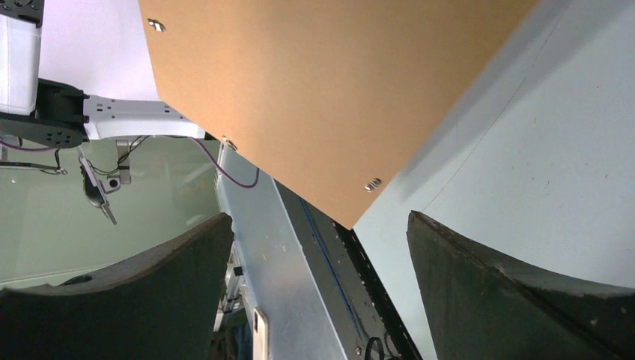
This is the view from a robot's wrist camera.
From this vantage point, how far off is the surface at column 418, row 113? Measure in cm. Reply in plain English.
=> Roughly 23.1 cm from the viewpoint.
How far from the surface at column 179, row 97 is the surface at column 118, row 250? Measure in cm. Reply in plain English.
=> My estimate is 170.0 cm.
What's the range from the camera to the surface at column 179, row 97? Measure in cm. Reply in plain English.
=> About 39.6 cm from the camera.
The surface at column 525, row 46 — depth? Measure in cm. Reply in plain English.
=> About 25.4 cm from the camera.
